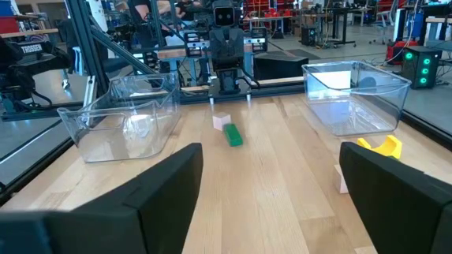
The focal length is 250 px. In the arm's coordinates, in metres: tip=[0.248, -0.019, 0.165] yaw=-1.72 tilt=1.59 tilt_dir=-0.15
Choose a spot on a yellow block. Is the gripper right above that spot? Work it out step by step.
Yellow block: pixel (390, 150)
Where the gripper would land: below the image
Error right in the image ≈ 0.202 m
Error up in the image ≈ 0.265 m
Image right, in the arm's axes = (cos(yaw), sin(yaw)) = (cos(-1.72), sin(-1.72)) = (-0.149, -0.989)
Image up, in the arm's axes = (-sin(yaw), cos(yaw)) = (0.989, -0.149)
Move = error right · image right + error up · image up = 0.202 · (-0.149, -0.989) + 0.265 · (0.989, -0.149) = (0.232, -0.239) m
New position = tip + move = (0.248, -0.019) + (0.232, -0.239) = (0.480, -0.258) m
Distance to move = √(0.232² + (-0.239)²) = 0.333 m
Lined up (within 0.02 m)? 0.333 ≥ 0.02, so no
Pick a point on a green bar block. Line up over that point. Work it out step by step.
Green bar block: pixel (232, 134)
Where the gripper would land: below the image
Error right in the image ≈ -0.060 m
Error up in the image ≈ 0.367 m
Image right, in the arm's axes = (cos(yaw), sin(yaw)) = (cos(-1.72), sin(-1.72)) = (-0.149, -0.989)
Image up, in the arm's axes = (-sin(yaw), cos(yaw)) = (0.989, -0.149)
Move = error right · image right + error up · image up = -0.060 · (-0.149, -0.989) + 0.367 · (0.989, -0.149) = (0.372, 0.005) m
New position = tip + move = (0.248, -0.019) + (0.372, 0.005) = (0.620, -0.014) m
Distance to move = √(0.372² + 0.005²) = 0.372 m
Lined up to begin with (within 0.02 m)? 0.372 ≥ 0.02, so no
